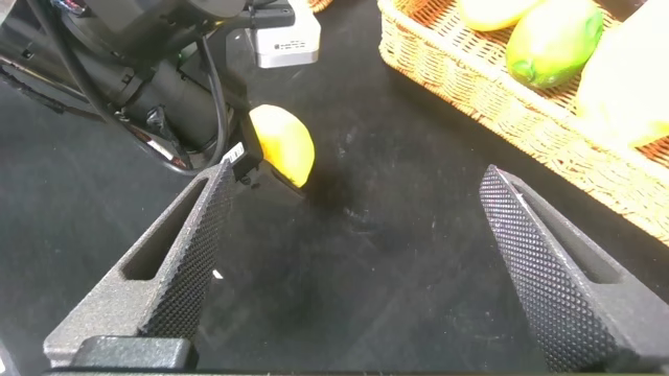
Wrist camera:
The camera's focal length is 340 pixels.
(1) depth from camera for the point at 395,268
Answer in cm.
Solution: It's 28.7 cm away.
(2) How far is the point at 30,37 from the point at 442,28 (cm)?
Solution: Close to 33.4 cm.
(3) The point at 442,28 or the point at 244,154: which one is nearer the camera?
Solution: The point at 244,154, I think.
(4) From the viewpoint of this shot, is the point at 30,37 under 35 cm away? Yes or no?
Solution: Yes
(5) Which one's nearer, the point at 292,111 or the point at 579,320?
Solution: The point at 579,320 is closer.
(6) What's the camera's distance to the point at 151,245 (cm)?
Solution: Roughly 9.3 cm from the viewpoint.
(7) The point at 244,154 and the point at 579,320: distance (cm)?
Solution: I'd say 19.2 cm.
